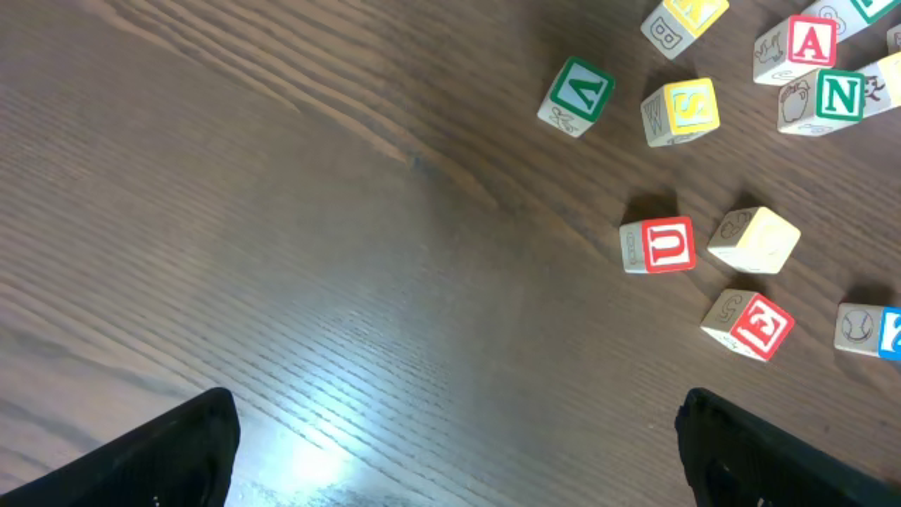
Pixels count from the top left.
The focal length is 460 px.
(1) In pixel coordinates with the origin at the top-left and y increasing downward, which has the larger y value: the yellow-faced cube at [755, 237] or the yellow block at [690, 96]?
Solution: the yellow-faced cube
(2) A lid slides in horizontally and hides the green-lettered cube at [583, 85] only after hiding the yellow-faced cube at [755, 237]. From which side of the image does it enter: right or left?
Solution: right
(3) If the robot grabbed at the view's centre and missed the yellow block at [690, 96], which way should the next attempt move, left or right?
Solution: right
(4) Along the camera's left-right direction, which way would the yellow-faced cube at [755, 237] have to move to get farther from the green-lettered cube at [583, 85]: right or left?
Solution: right
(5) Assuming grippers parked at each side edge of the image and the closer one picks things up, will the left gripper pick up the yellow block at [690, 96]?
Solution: no
